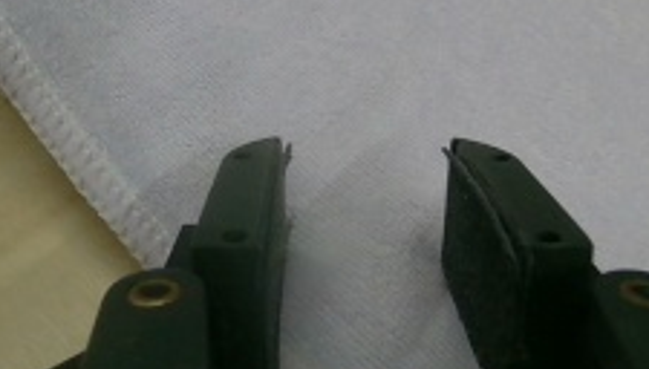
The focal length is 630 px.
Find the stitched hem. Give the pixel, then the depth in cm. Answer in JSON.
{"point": [53, 134], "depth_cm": 10}

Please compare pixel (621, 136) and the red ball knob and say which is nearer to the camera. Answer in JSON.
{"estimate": null}

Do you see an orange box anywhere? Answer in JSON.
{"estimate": false}

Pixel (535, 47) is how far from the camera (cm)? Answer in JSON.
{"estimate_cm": 17}

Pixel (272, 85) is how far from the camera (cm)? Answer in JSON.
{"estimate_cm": 14}

